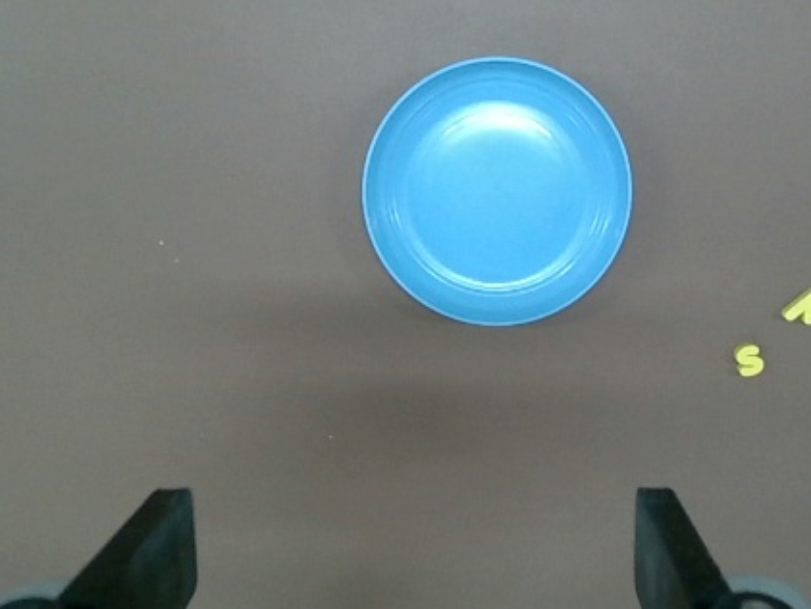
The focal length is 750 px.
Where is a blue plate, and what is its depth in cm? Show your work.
Location: (499, 193)
Opposite edges: (497, 58), (497, 324)
Size in pixels = 324 − 58 = 266 px
Physical size ≈ 19.6 cm
Depth = focal length × physical size ÷ size in pixels = 750 × 19.6 ÷ 266 = 55.3 cm
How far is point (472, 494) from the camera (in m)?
0.60
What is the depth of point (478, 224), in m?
0.57
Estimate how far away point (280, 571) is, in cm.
60.6
